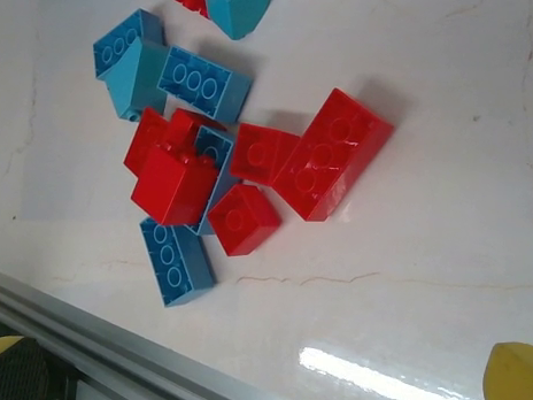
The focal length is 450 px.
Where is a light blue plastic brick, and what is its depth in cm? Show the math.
Pixel: (178, 256)
Endpoints: (151, 264), (202, 249)
Size in the image = √((202 - 151)² + (264 - 249)²) = 53 px
Actual size ≈ 3.8 cm
Depth = focal length · actual size / size in the image = 450 · 3.8 / 53 = 32.3 cm
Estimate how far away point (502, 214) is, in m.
0.200
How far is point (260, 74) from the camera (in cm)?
29.0
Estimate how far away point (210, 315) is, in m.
0.308
